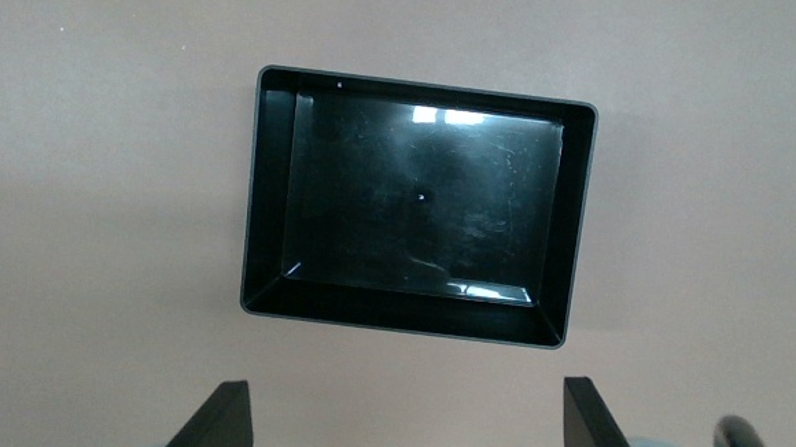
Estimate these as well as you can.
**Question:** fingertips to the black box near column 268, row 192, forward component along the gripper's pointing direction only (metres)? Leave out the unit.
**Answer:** 0.383

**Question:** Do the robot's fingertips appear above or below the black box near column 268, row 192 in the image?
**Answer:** below

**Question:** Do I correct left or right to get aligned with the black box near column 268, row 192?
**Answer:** left

